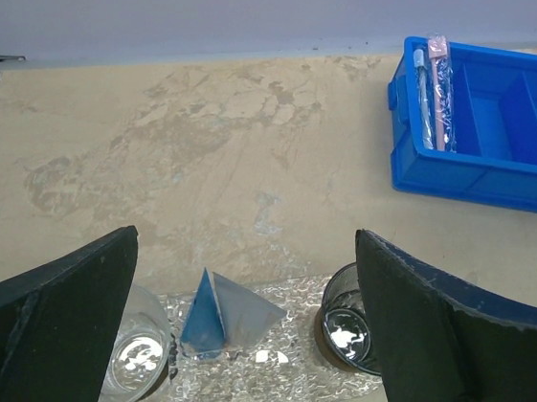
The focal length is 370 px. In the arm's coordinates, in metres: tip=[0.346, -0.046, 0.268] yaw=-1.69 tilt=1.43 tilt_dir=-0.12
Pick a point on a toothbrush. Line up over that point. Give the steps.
Toothbrush: at (419, 56)
Spot straight below the gripper: (243, 302)
Gap right in the picture: about 0.220 m
Gap up in the picture: about 0.339 m
Picture right, in the arm's axes = (cos(yaw), sin(yaw)) = (cos(-1.69), sin(-1.69)) = (-0.119, -0.993)
Picture up, in the arm's axes = (-sin(yaw), cos(yaw)) = (0.993, -0.119)
Move = gap right * picture right + gap up * picture up = 0.220 * (-0.119, -0.993) + 0.339 * (0.993, -0.119) = (0.310, -0.259) m
Target = tip + move = (0.346, -0.046) + (0.310, -0.259) = (0.656, -0.305) m
Distance to move = sqrt(0.310^2 + (-0.259)^2) = 0.404 m
Lined up before the move (within 0.02 m)? 0.404 >= 0.02, so no
